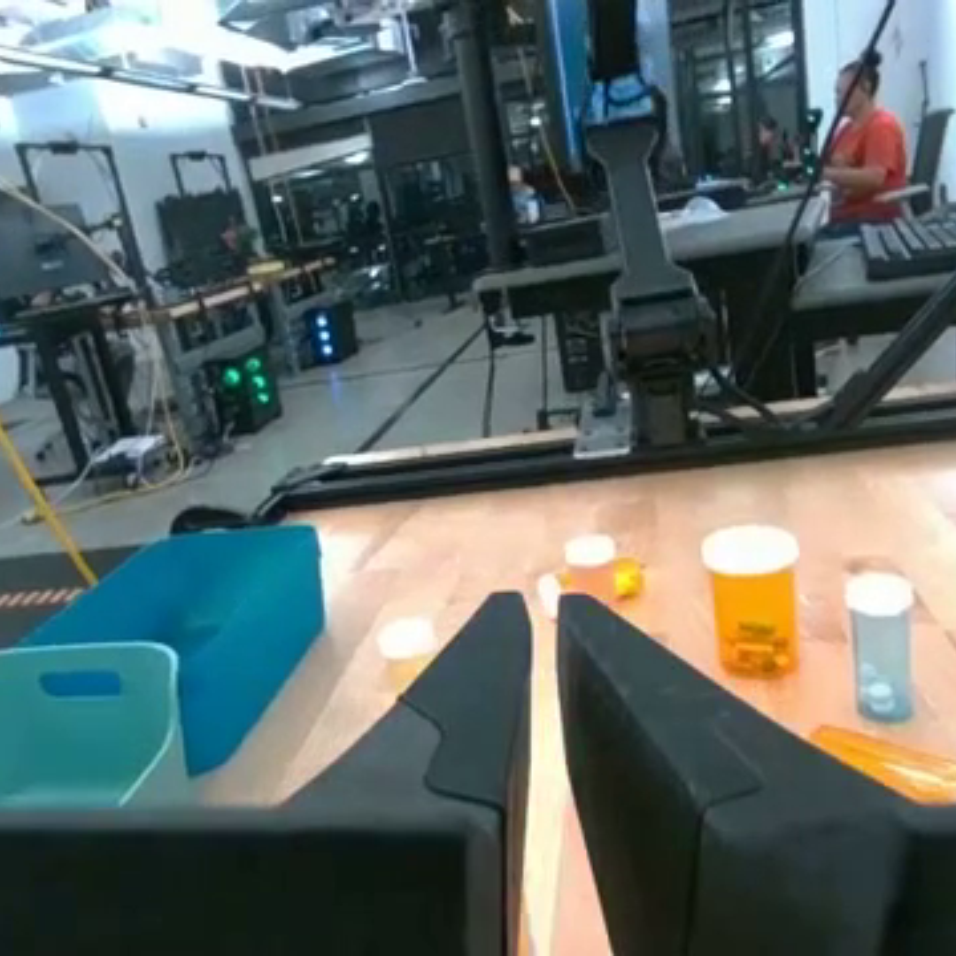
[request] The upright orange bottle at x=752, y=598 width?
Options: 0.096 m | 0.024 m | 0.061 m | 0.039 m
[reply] 0.039 m
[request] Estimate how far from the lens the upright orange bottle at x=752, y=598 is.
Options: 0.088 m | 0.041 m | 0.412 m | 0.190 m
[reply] 0.412 m
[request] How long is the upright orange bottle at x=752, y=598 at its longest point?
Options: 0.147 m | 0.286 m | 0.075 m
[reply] 0.075 m
